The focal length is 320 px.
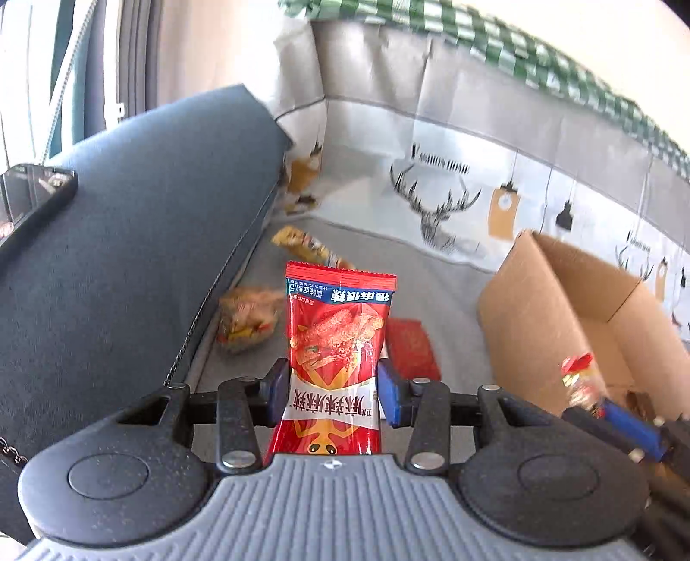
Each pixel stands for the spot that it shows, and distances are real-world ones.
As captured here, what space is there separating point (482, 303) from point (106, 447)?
1.403 ft

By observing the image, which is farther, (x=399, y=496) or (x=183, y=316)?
(x=183, y=316)

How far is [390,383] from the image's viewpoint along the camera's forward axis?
11.5 cm

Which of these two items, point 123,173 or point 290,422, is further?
point 123,173

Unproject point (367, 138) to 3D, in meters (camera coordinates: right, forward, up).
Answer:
(0.058, 0.529, 0.270)

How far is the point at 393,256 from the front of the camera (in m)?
0.446

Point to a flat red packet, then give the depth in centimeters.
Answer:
(411,350), 31.4 centimeters

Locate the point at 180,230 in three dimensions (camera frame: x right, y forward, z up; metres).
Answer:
(-0.113, 0.213, 0.043)

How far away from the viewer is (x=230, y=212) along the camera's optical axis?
303 mm

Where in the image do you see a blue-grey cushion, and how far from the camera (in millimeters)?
(129,237), 167 millimeters

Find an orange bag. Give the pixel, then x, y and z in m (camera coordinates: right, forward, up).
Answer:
(245, 319), at (-0.076, 0.266, -0.026)

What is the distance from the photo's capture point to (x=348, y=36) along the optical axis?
1.458 ft

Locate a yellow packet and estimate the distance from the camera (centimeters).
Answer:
(301,246), 37.0 centimeters

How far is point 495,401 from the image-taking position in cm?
8.4

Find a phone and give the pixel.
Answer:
(34, 194)

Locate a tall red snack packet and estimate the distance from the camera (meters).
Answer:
(337, 337), 0.160 meters

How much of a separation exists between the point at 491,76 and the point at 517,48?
95 mm

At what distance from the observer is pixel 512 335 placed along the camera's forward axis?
31.1cm

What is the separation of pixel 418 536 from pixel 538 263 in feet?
1.060

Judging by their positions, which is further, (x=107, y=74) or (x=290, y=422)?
(x=107, y=74)

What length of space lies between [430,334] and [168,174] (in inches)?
12.29

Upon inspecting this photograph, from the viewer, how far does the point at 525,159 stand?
1.752 ft

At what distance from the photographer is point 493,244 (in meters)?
0.546
